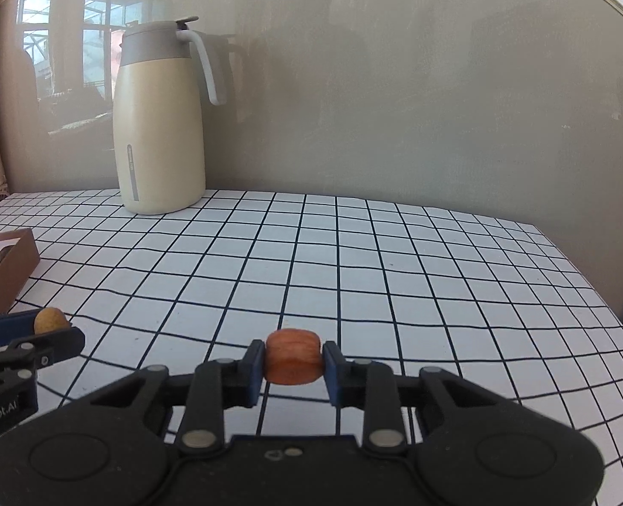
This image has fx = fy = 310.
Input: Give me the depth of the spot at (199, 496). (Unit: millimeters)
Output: 38
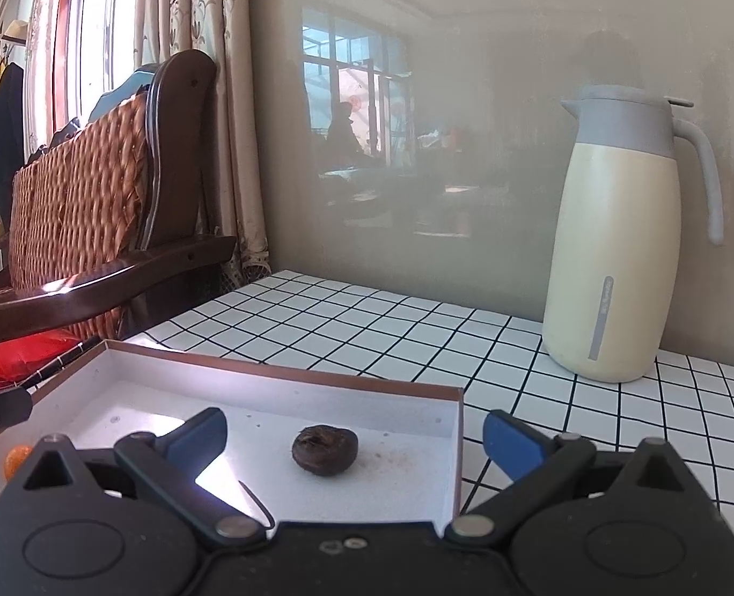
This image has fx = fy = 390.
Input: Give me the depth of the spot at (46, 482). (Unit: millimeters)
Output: 58
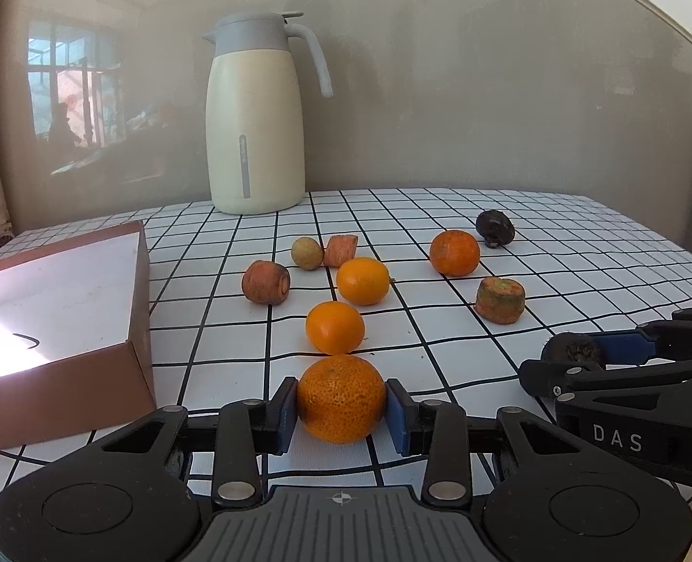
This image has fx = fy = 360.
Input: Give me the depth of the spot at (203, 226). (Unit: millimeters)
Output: 417
